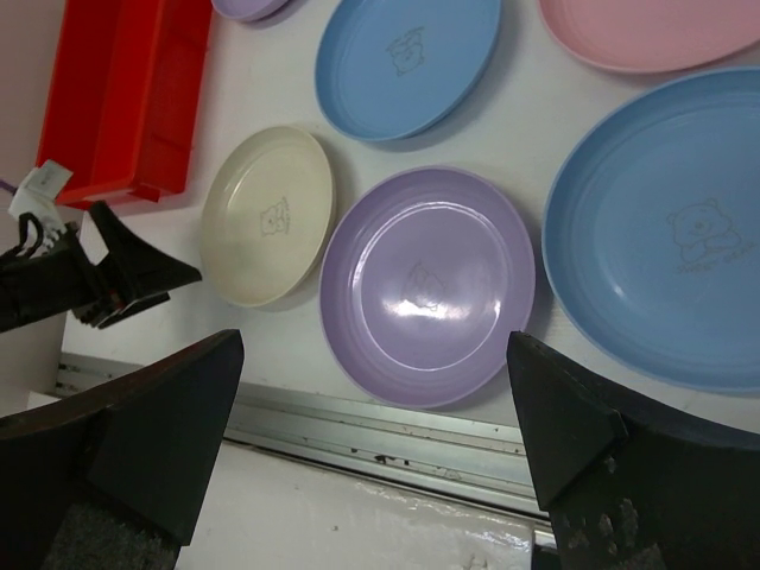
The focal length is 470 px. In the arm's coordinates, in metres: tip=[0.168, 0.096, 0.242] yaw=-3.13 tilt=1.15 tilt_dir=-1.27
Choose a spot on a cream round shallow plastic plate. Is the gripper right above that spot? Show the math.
Cream round shallow plastic plate: pixel (270, 204)
Spot straight below the gripper: (554, 359)
Error right in the picture ~ -0.295 m
Error up in the picture ~ 0.173 m
Picture right, in the arm's axes = (cos(yaw), sin(yaw)) = (cos(-3.13), sin(-3.13)) = (-1.000, -0.012)
Picture up, in the arm's axes = (-sin(yaw), cos(yaw)) = (0.012, -1.000)
Move = error right * picture right + error up * picture up = -0.295 * (-1.000, -0.012) + 0.173 * (0.012, -1.000) = (0.297, -0.169) m
Goal = tip + move = (0.168, 0.096) + (0.297, -0.169) = (0.465, -0.073) m
Length of the move = sqrt(0.297**2 + (-0.169)**2) = 0.342 m
Lined up (within 0.02 m)? 0.342 >= 0.02, so no
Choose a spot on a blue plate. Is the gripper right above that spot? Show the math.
Blue plate: pixel (653, 219)
Spot straight below the gripper: (554, 359)
Error right in the picture ~ 0.072 m
Error up in the picture ~ 0.091 m
Picture right, in the arm's axes = (cos(yaw), sin(yaw)) = (cos(-3.13), sin(-3.13)) = (-1.000, -0.012)
Picture up, in the arm's axes = (-sin(yaw), cos(yaw)) = (0.012, -1.000)
Move = error right * picture right + error up * picture up = 0.072 * (-1.000, -0.012) + 0.091 * (0.012, -1.000) = (-0.071, -0.092) m
Goal = tip + move = (0.168, 0.096) + (-0.071, -0.092) = (0.097, 0.004) m
Length of the move = sqrt((-0.071)**2 + (-0.092)**2) = 0.116 m
Lined up (within 0.02 m)? 0.116 >= 0.02, so no
